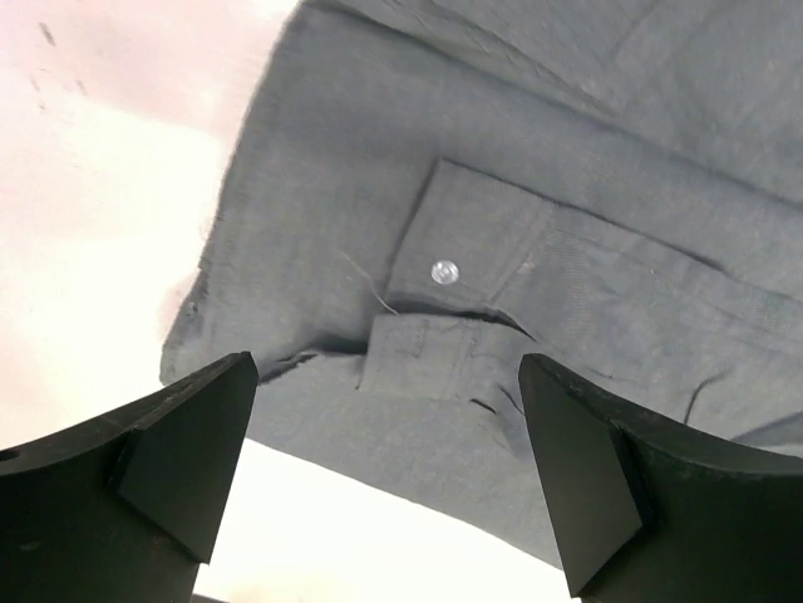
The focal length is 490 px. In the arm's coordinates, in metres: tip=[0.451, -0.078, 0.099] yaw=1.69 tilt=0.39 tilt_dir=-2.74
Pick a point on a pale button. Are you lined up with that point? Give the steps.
Pale button: pixel (444, 271)
Where the gripper would land: (412, 256)
Error right in the image ≈ 0.015 m
Error up in the image ≈ -0.007 m
Image right, in the arm's axes = (cos(yaw), sin(yaw)) = (cos(1.69), sin(1.69)) = (-0.119, 0.993)
Image up, in the arm's axes = (-sin(yaw), cos(yaw)) = (-0.993, -0.119)
Move = error right · image right + error up · image up = 0.015 · (-0.119, 0.993) + (-0.007) · (-0.993, -0.119) = (0.005, 0.016) m
Goal = tip + move = (0.451, -0.078) + (0.005, 0.016) = (0.456, -0.062) m
Distance to move = √(0.005² + 0.016²) = 0.017 m
Lined up (within 0.02 m)? 0.017 < 0.02, so yes
